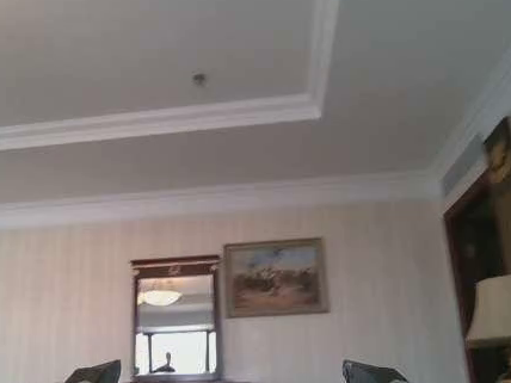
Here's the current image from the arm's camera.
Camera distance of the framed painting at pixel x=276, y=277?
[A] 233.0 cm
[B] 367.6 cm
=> B
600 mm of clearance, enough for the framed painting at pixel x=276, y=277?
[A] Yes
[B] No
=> B
